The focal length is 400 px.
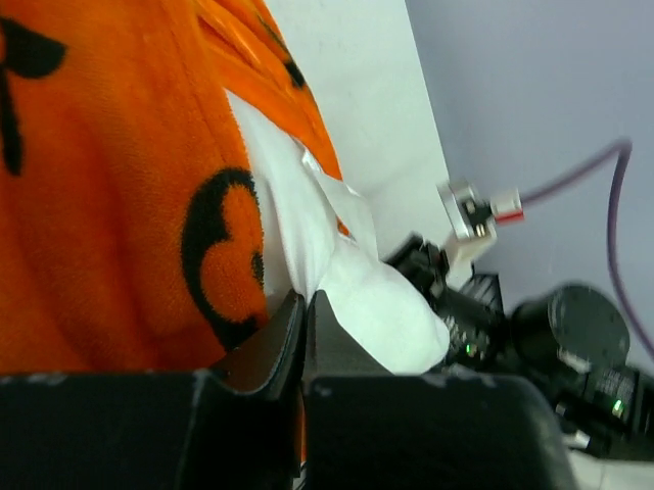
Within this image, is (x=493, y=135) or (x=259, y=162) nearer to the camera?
(x=259, y=162)

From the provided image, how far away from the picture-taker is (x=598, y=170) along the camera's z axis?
54.3cm

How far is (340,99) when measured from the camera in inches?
18.51

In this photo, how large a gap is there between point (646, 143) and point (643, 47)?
11.3 cm

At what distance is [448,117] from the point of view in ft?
2.122

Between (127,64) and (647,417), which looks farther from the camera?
(647,417)

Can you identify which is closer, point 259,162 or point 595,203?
point 259,162

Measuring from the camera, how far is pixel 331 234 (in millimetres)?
145

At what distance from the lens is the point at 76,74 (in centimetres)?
11.5

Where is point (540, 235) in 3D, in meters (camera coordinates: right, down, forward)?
(0.351, -0.023, 0.640)

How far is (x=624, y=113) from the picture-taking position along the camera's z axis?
0.495 meters

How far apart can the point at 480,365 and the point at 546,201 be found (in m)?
0.421

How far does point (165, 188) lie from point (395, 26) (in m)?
0.543

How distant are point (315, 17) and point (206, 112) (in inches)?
15.24

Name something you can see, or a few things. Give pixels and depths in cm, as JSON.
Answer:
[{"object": "pillowcase", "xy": [112, 204], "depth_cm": 11.5}, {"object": "pillow", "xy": [380, 306], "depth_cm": 16.9}]

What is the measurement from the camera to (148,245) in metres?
0.114

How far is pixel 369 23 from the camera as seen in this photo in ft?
1.664

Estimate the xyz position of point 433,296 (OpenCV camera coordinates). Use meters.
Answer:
(0.075, 0.031, 0.268)
